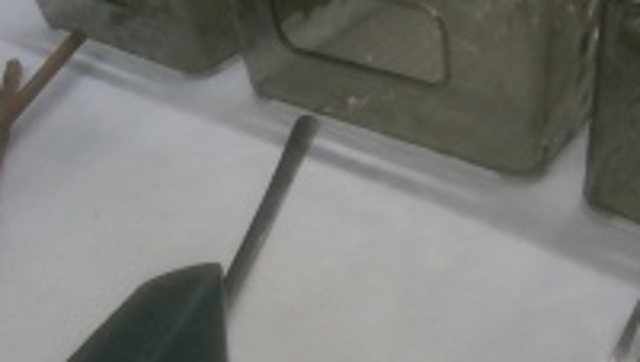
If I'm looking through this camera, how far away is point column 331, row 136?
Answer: 30.2 centimeters
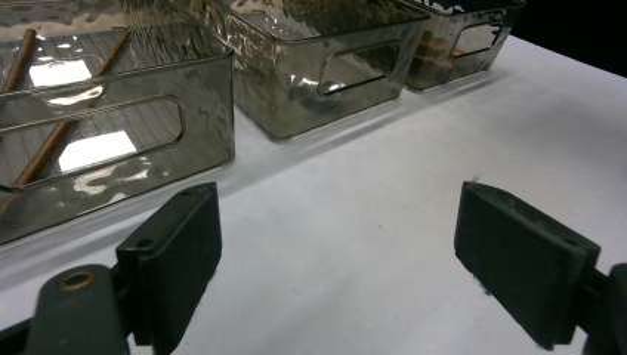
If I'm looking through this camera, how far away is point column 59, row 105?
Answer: 13.3 centimeters
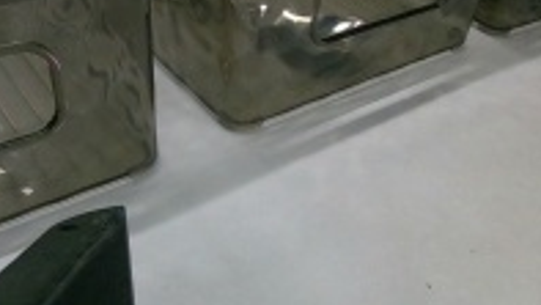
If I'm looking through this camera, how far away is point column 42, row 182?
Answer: 19.6 centimeters
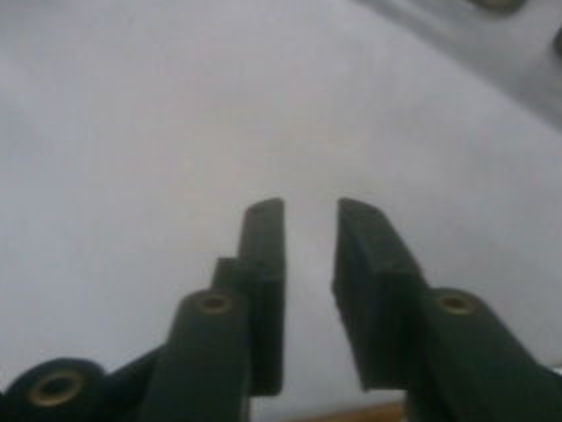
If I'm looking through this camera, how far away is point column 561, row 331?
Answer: 14.1 centimeters
